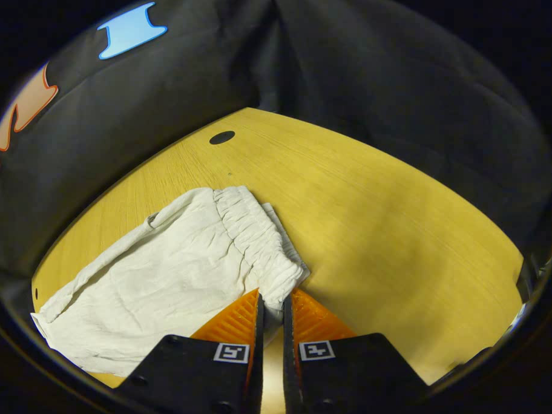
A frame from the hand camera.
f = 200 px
**Let me check the distance from the bench at (x=397, y=230) to the gathered waistband at (x=258, y=244).**
They're about 13.3 centimetres apart.

**I want to know how far the gathered waistband at (x=258, y=244) is from the camera.**
16.1 centimetres, roughly.

**camera to point (x=284, y=101) distance pls**
That's 60.1 centimetres.

